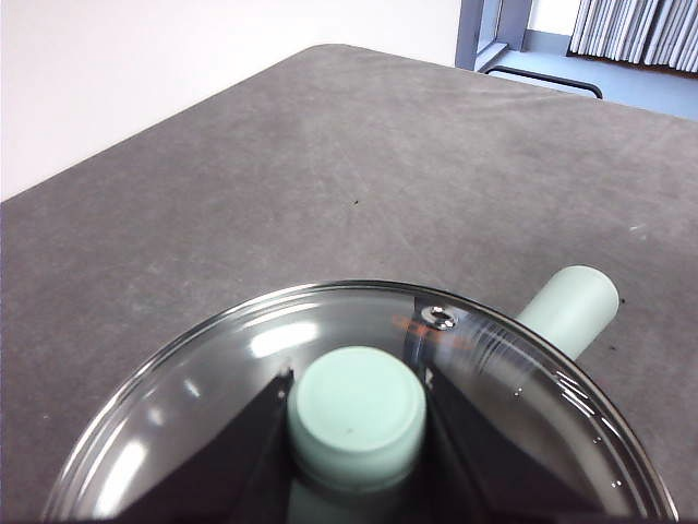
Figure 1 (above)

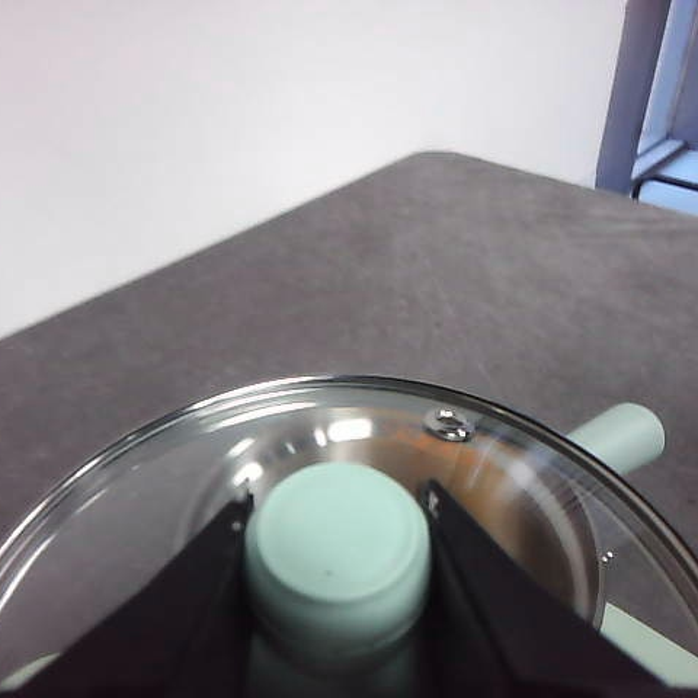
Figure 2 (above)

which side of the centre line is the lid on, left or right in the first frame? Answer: Left
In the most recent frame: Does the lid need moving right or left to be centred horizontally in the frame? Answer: Left
